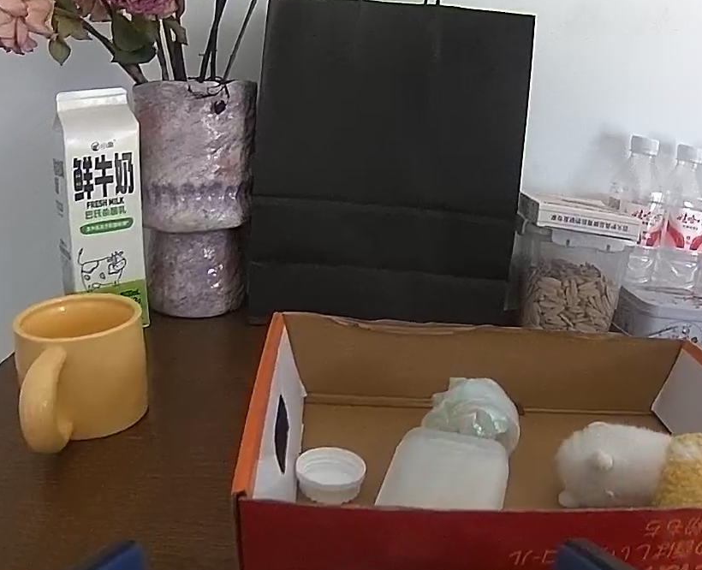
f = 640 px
Prompt: Is point [551, 12] more distant from the camera than 0.3 metres?
Response: yes

Prompt: Determine the distance from point [551, 12] to point [543, 317]. Give it in m. Digits only.
Response: 0.343

Prompt: Judging from the image, how far is point [263, 101] from point [391, 107]? Give it in m. Digits only.
Response: 0.118

Prompt: Estimate the camera's range to point [580, 239]. Give it in m. Digits only.
Response: 0.576

Prompt: If I'm looking through this camera, how far away is point [263, 101]? Give it in m. Digits only.
Response: 0.580

Prompt: Distance, point [580, 239] to point [339, 251]? Give it in m. Digits only.
Response: 0.230

Prompt: What depth does the camera see point [339, 251] at? Give it in m. Digits only.
Response: 0.615

Prompt: What depth would a depth sensor at the camera report for point [543, 317]? Give it in m. Digits only.
Response: 0.617

